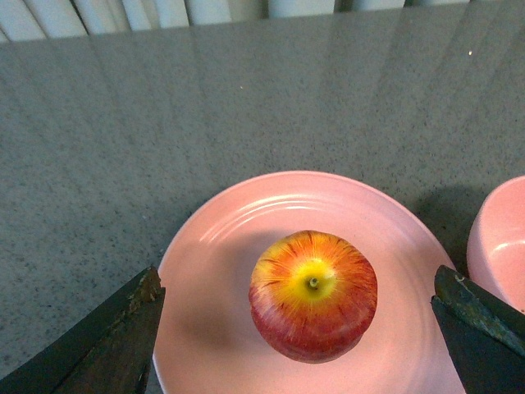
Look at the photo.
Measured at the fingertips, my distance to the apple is 0.069 m.
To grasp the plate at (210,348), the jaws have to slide left.
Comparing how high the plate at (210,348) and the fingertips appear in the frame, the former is lower.
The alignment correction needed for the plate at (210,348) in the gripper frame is 0.041 m left and 0.112 m down.
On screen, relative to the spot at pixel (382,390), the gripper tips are higher.
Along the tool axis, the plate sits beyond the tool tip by 0.054 m.
